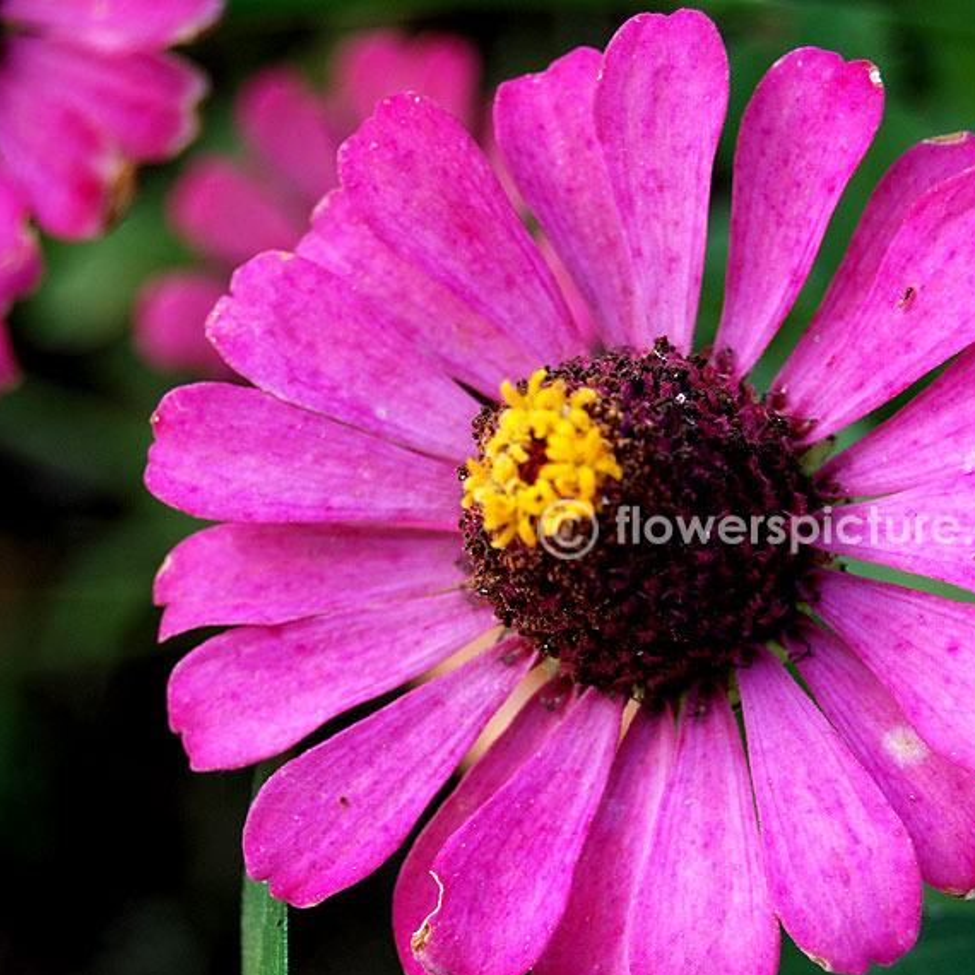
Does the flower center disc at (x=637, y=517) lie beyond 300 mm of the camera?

no

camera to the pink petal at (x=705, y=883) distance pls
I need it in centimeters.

about 11.6 cm

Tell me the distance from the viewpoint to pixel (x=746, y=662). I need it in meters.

about 0.126 m

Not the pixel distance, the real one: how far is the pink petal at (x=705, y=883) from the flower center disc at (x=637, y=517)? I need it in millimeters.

about 22 mm

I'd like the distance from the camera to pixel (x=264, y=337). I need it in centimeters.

about 12.5 cm

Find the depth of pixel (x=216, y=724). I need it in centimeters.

about 12.1 cm

